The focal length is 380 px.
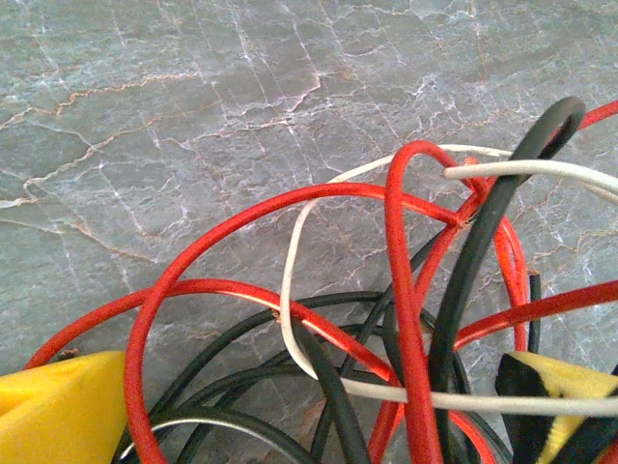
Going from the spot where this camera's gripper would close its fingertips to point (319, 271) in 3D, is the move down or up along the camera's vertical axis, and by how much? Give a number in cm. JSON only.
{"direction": "up", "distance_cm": 2.3}

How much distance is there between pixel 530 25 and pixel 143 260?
0.652ft

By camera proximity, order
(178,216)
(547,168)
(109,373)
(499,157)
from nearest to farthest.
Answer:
1. (547,168)
2. (109,373)
3. (178,216)
4. (499,157)

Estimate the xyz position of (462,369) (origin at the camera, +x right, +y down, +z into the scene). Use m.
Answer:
(0.052, 0.045, 0.124)

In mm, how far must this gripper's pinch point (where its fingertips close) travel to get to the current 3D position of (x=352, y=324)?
30

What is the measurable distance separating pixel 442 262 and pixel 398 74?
0.073 m

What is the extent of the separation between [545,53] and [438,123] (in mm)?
80

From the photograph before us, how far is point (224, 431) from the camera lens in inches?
3.98

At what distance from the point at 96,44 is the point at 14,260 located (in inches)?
2.56

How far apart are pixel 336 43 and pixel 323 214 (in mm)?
66

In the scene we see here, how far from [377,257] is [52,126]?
0.103 metres

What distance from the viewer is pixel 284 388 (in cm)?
10.8

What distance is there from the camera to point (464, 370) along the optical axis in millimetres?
129

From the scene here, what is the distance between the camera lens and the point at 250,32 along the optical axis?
0.128 meters

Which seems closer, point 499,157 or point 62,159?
point 62,159

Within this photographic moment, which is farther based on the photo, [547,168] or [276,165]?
[276,165]

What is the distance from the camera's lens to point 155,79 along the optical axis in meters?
0.114

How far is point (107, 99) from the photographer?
0.108 meters

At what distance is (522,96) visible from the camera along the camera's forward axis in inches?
6.55

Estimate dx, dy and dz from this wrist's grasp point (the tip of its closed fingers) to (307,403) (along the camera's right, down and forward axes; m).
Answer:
(0.000, 0.015, 0.016)

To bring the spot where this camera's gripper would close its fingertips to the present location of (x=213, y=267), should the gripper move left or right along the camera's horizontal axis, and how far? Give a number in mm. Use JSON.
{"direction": "left", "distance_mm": 27}

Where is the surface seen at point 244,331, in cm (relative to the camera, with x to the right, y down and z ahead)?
(-1.7, 2.7, 10.6)

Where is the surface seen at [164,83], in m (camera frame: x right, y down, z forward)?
(-0.042, -0.045, 0.115)

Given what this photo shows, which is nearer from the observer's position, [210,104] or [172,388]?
[172,388]

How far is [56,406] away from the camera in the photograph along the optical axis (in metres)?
0.071

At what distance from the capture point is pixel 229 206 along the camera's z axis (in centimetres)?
11.4

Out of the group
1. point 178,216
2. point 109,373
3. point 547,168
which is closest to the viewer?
point 547,168
